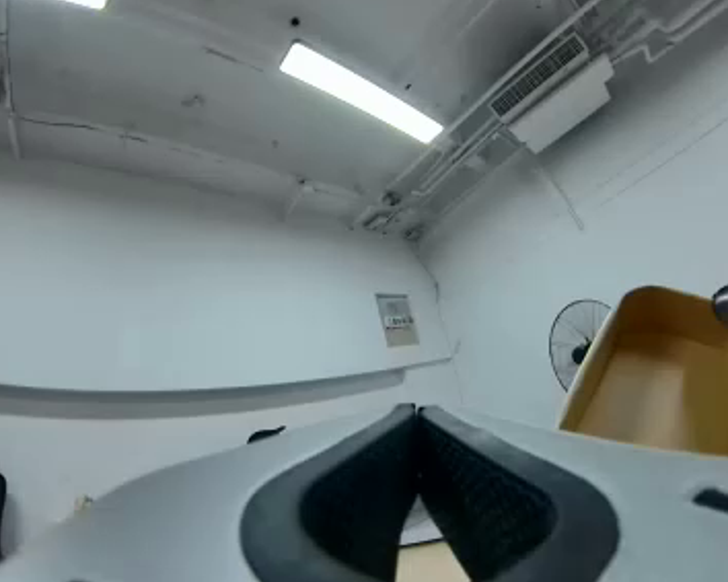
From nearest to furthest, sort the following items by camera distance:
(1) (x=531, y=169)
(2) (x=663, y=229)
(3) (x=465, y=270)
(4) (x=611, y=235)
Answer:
(2) (x=663, y=229), (4) (x=611, y=235), (1) (x=531, y=169), (3) (x=465, y=270)

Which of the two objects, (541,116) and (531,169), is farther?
(531,169)

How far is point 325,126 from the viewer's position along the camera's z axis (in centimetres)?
251.6

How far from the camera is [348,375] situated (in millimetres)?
2699

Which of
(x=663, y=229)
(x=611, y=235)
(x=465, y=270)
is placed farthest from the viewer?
(x=465, y=270)

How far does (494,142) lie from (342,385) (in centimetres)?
306.6

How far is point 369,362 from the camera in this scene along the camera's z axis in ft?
9.44

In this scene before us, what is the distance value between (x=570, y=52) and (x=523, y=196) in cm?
152.9

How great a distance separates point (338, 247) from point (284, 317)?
1019 mm

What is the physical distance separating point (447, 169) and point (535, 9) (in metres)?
1.77

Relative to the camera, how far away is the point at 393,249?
3.76 meters

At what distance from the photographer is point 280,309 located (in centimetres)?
257.3

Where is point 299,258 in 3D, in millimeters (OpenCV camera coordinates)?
(-604, -300, 2887)

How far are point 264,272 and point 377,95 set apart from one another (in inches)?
65.13

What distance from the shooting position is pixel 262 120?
2328 mm

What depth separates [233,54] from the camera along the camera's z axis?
1.69 meters

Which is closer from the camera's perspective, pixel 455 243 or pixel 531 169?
pixel 531 169

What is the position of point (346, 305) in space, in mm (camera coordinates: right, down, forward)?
(-168, 139, 2996)

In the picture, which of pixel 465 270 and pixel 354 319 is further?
pixel 465 270

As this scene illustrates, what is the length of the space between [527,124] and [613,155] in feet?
2.99

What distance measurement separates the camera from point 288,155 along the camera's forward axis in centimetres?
267.2

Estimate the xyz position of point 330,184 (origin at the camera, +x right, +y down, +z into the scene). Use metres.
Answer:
(-0.337, -1.001, 2.834)

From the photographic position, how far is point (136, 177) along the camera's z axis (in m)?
2.20
